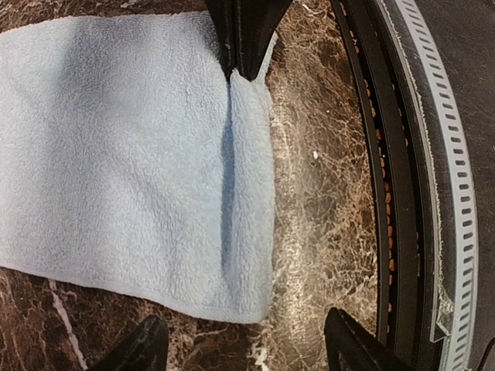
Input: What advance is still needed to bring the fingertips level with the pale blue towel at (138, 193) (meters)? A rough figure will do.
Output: The fingertips would come level with the pale blue towel at (138, 193) after a forward move of 0.06 m.
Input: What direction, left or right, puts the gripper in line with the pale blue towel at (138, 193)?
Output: To reach the pale blue towel at (138, 193), the hand has to go left.
